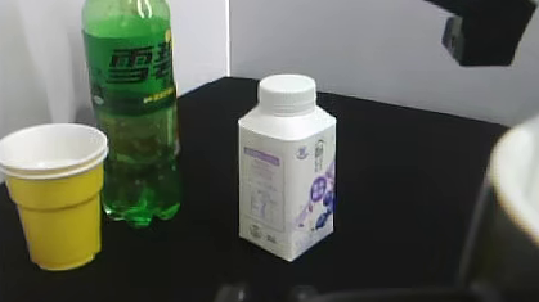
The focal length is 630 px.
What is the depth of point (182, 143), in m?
0.647
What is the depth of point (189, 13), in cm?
75.9
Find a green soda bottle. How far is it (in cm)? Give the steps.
Pixel: (126, 14)
Edges: (88, 62), (171, 55)
Size in the image = sqrt((171 - 88)^2 + (62 - 55)^2) = 83 px
Physical size: about 5.9 cm
Depth = focal length * physical size / size in the image = 630 * 5.9 / 83 = 44.8 cm
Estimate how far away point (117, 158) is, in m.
0.482
